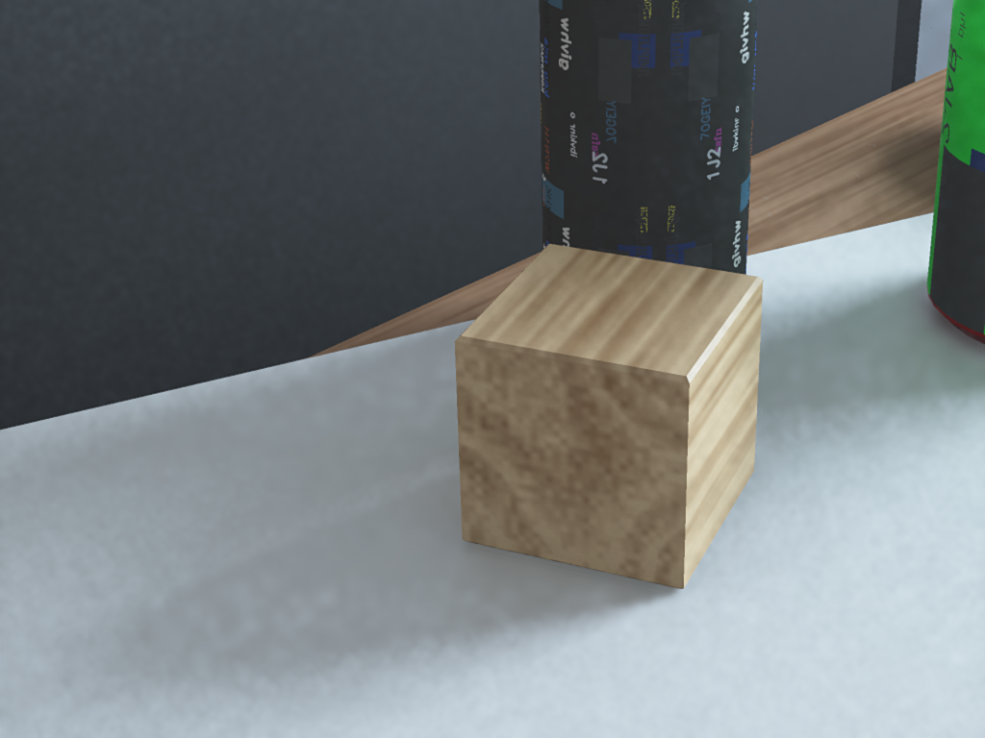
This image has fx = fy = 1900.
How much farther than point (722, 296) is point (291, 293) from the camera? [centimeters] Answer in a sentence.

The camera's distance to point (291, 293) is greater than its distance to point (722, 296) by 54.0 centimeters.

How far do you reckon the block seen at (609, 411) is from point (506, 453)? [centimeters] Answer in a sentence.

Measured in 3D, the distance from the block seen at (609, 411) to point (506, 453) is 2.6 centimeters.

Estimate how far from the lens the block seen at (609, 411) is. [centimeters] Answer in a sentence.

The photo places the block seen at (609, 411) at a depth of 37.1 centimeters.

